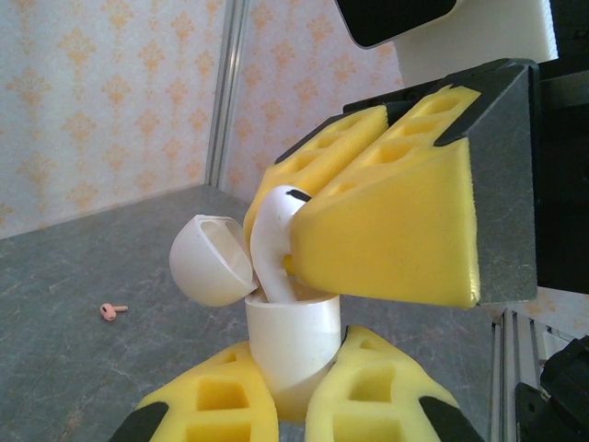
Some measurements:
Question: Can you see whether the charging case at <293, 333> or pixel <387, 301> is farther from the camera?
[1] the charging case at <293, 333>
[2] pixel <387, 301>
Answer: [2]

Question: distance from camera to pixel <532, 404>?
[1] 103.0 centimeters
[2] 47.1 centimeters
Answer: [2]

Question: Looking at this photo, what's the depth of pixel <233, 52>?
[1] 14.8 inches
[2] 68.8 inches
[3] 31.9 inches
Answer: [3]

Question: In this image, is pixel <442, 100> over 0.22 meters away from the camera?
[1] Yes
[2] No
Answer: [2]

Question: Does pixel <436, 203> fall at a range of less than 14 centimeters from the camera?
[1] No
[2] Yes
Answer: [2]

